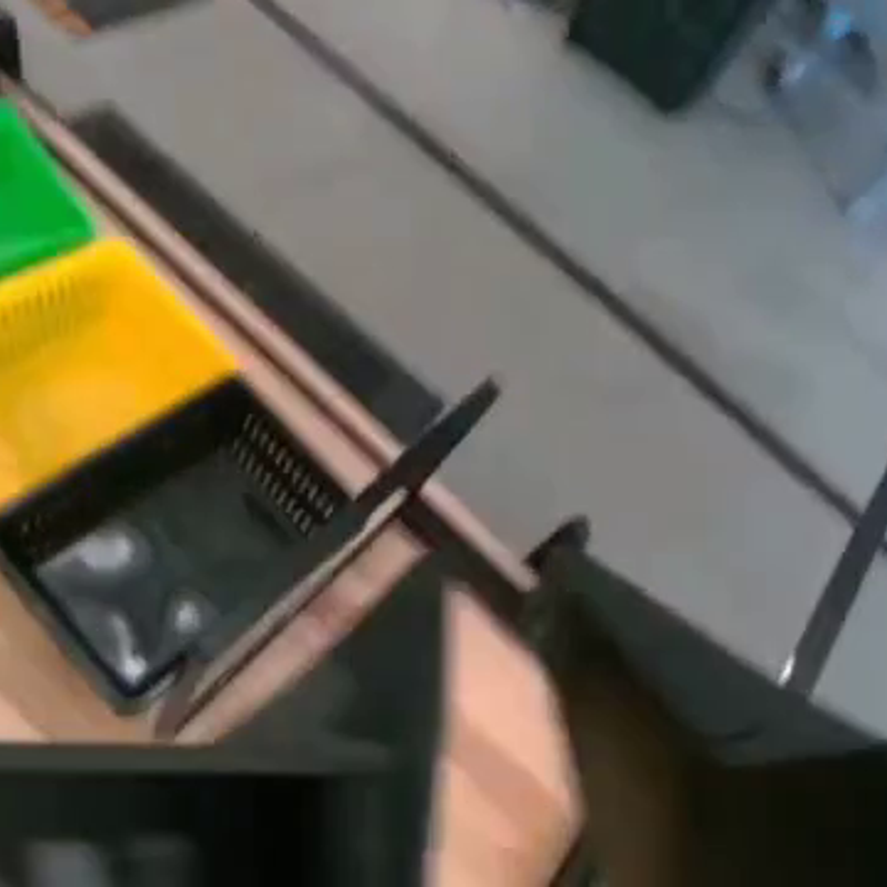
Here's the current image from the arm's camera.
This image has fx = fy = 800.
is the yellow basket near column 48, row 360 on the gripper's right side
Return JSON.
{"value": false}
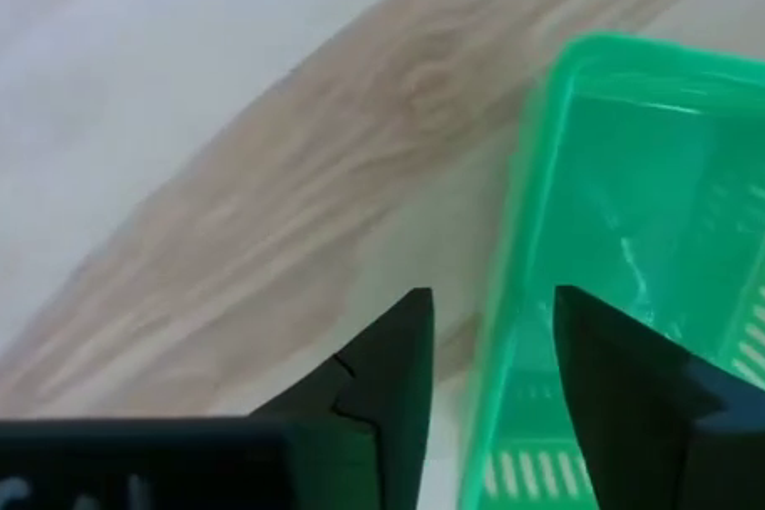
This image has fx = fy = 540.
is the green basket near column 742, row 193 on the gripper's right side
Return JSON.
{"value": true}
